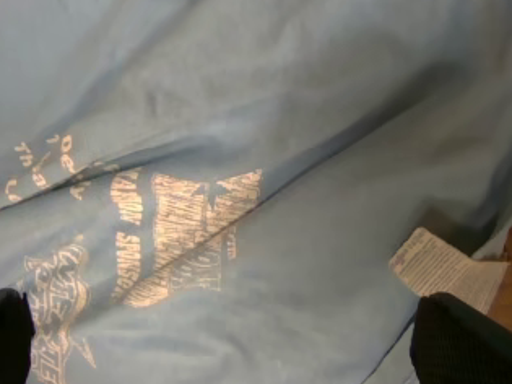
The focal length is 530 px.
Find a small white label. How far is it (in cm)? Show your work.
Location: (433, 267)
Edges: (397, 252), (495, 292)
Apparent size = √((495 − 397)² + (292 − 252)²) = 106 px
Actual size ≈ 4.1 cm
Depth = focal length × actual size ÷ apparent size = 530 × 4.1 ÷ 106 = 20.5 cm
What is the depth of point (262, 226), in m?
0.237
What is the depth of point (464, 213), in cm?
20.8
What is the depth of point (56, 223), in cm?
26.9
